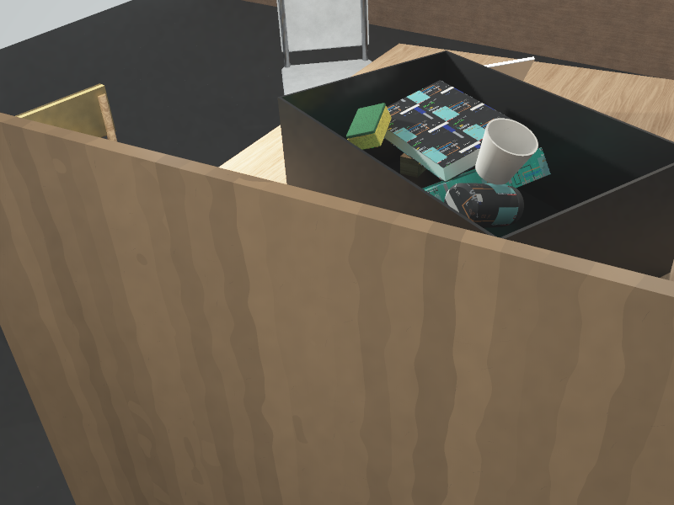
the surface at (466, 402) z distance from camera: 27.8 in.
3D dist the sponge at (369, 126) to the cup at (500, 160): 10.7 in.
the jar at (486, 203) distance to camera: 42.9 in.
